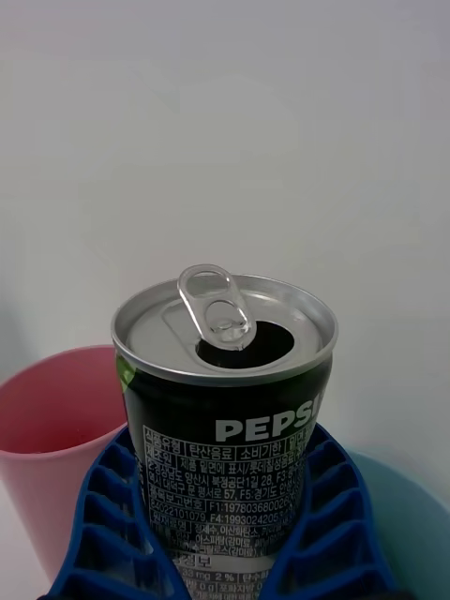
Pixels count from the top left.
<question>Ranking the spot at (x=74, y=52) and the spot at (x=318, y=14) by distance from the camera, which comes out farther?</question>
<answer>spot at (x=74, y=52)</answer>
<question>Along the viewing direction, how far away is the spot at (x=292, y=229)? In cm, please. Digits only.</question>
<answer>24.3</answer>
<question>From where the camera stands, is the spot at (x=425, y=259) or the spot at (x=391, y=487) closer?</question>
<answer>spot at (x=425, y=259)</answer>
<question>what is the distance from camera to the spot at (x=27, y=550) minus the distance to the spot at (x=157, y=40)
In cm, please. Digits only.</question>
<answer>16.9</answer>
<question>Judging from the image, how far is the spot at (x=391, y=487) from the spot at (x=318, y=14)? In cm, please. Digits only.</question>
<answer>28.3</answer>
